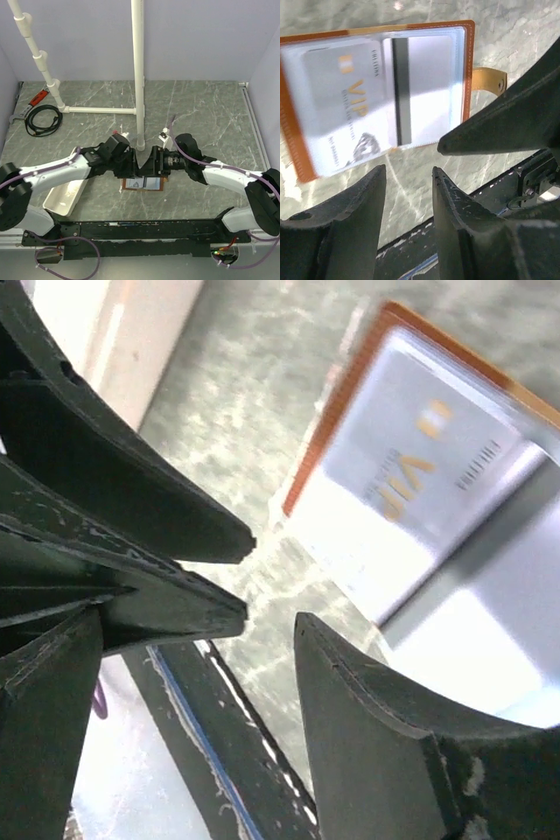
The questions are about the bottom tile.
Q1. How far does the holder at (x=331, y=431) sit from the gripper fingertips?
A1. Approximately 108 millimeters

